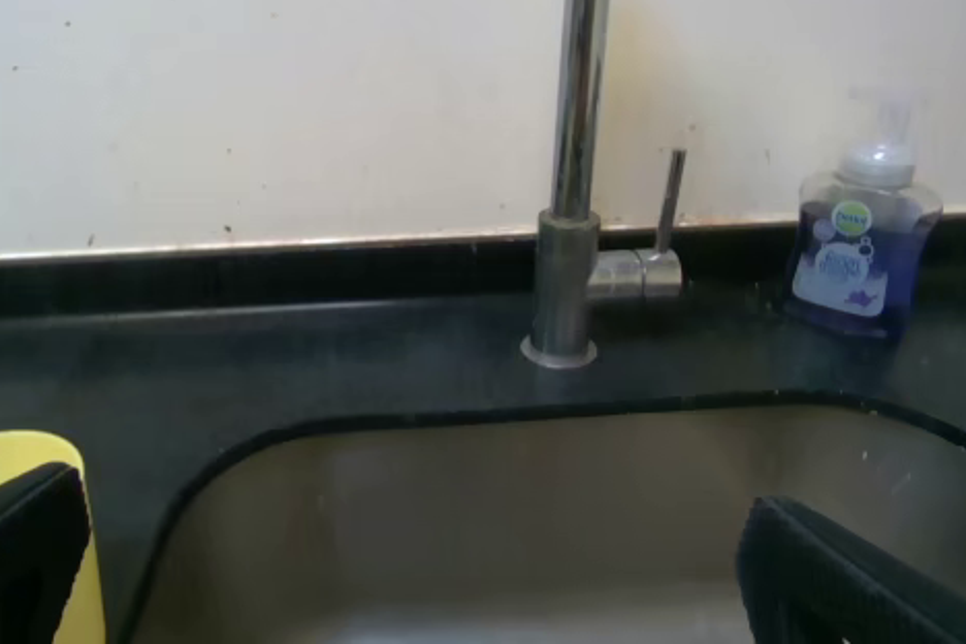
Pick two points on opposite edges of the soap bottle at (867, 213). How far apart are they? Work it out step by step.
Real size ≈ 16.8 cm
Edges: (831, 329), (903, 99)
Apparent size = sqrt((903 - 831)^2 + (329 - 99)^2) = 241 px
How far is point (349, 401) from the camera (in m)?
0.40
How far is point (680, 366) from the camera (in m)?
0.42
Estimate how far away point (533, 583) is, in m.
0.43
